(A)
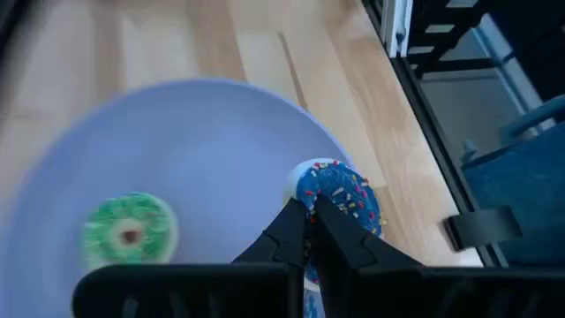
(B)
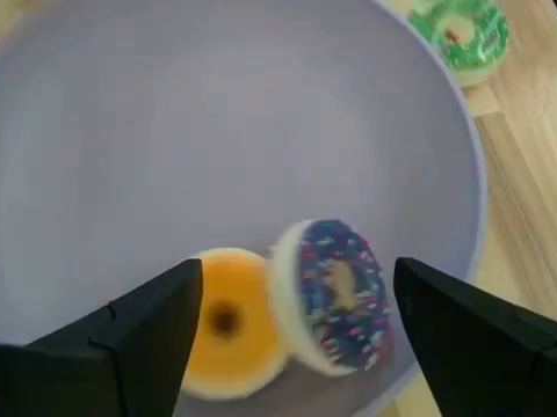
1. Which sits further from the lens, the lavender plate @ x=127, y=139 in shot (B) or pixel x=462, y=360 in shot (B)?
The lavender plate @ x=127, y=139 in shot (B), it's more distant.
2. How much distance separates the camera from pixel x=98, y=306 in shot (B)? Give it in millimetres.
Close to 135 mm.
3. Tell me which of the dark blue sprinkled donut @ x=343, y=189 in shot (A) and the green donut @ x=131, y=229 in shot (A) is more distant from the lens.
The green donut is farther.
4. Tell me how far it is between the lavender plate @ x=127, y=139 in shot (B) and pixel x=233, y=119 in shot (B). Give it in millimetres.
Looks like 46 mm.
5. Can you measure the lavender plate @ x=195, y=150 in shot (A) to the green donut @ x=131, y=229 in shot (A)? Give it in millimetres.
That's roughly 61 mm.
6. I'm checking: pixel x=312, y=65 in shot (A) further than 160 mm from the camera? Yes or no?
yes
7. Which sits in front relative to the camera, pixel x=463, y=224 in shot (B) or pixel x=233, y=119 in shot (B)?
Pixel x=463, y=224 in shot (B), it seems.
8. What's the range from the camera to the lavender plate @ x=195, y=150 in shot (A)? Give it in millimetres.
Close to 189 mm.
